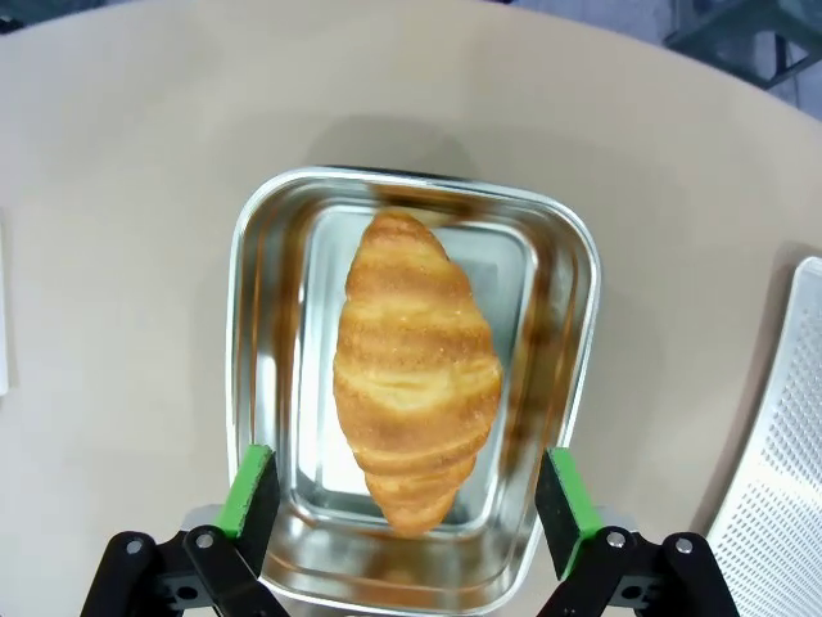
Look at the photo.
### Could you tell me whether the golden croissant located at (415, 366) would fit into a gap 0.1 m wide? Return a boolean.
true

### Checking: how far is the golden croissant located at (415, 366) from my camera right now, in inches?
6.6

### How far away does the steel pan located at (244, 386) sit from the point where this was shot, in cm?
17.3

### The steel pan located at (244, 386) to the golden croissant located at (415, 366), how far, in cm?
6.8

